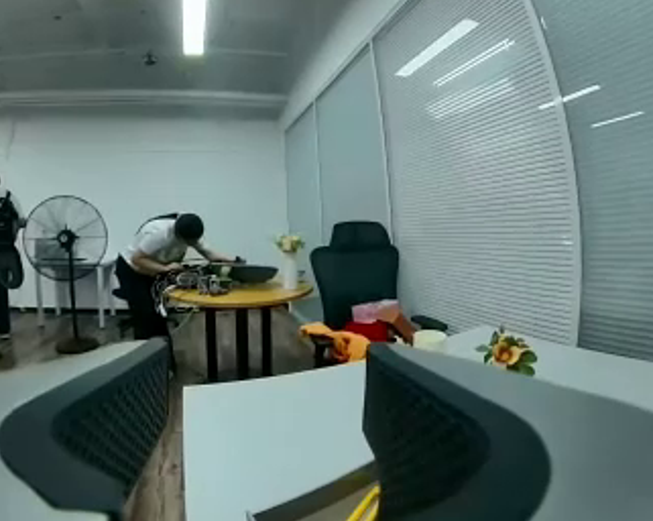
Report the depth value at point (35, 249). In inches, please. 80.4
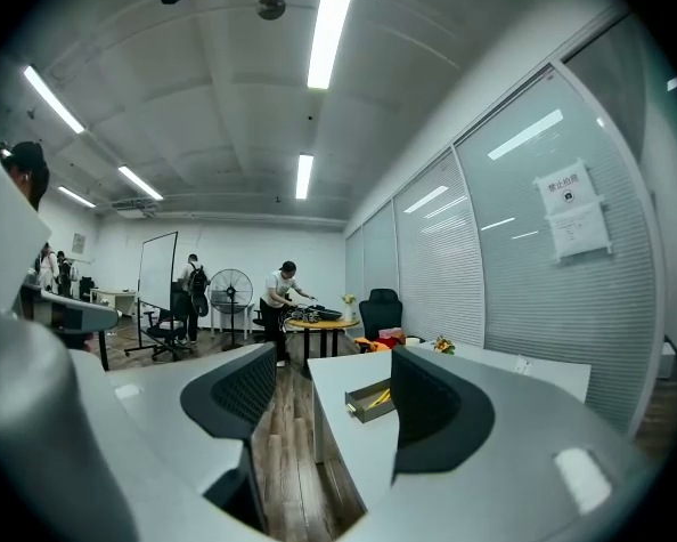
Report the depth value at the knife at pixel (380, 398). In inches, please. 19.7
